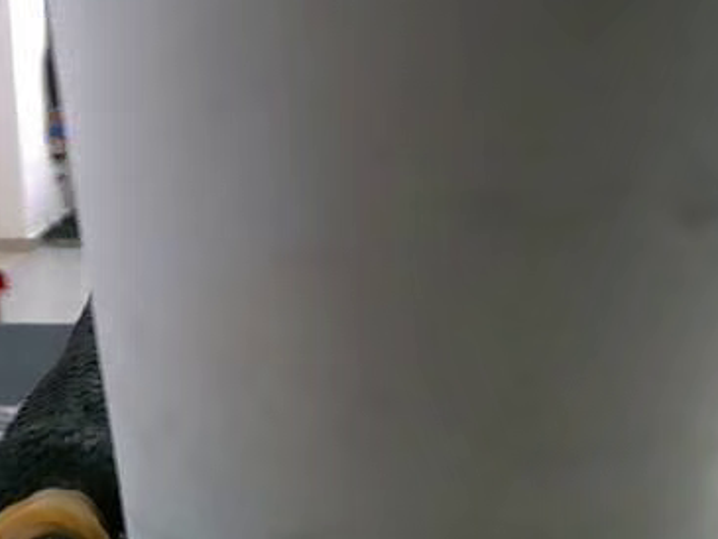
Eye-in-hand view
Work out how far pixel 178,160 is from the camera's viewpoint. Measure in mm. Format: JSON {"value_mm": 49}
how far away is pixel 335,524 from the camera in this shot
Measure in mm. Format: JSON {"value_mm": 58}
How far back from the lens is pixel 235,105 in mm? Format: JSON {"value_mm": 46}
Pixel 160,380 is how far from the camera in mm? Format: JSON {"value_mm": 57}
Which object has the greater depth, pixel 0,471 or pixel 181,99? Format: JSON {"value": "pixel 0,471"}
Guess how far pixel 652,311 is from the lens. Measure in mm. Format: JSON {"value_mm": 54}
